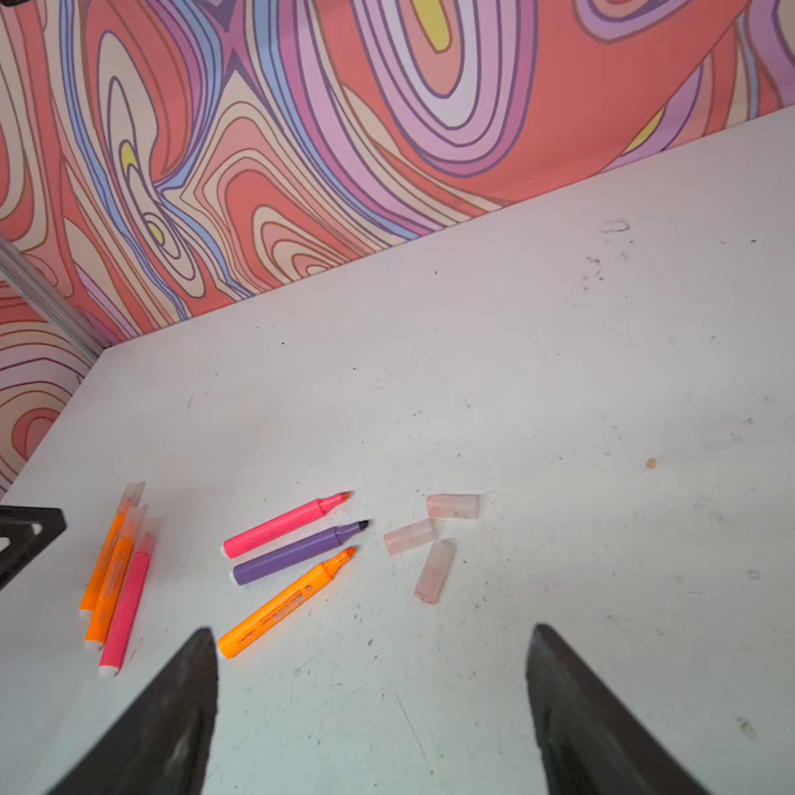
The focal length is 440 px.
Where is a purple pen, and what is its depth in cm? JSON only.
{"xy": [326, 539], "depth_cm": 35.1}
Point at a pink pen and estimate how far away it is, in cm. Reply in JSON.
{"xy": [122, 619], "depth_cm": 38.7}
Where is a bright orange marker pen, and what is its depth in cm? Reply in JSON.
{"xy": [317, 578], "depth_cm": 33.4}
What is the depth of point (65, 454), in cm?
63.9
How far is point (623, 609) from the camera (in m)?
0.25
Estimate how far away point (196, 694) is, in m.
0.08
